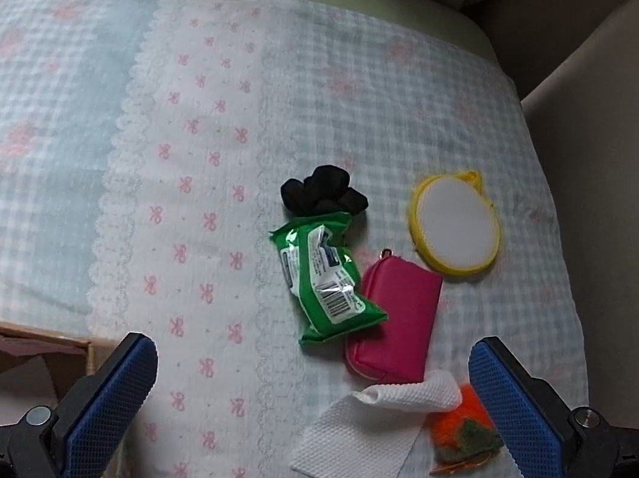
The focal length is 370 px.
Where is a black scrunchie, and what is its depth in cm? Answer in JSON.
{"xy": [324, 189], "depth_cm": 30.9}
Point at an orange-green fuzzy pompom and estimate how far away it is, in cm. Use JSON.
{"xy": [463, 431], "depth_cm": 25.8}
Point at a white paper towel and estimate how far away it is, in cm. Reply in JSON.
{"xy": [363, 440], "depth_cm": 28.5}
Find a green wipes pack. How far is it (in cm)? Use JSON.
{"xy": [324, 280], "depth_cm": 27.4}
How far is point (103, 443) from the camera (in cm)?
7.3
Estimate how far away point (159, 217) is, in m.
0.302
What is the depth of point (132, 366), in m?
0.094
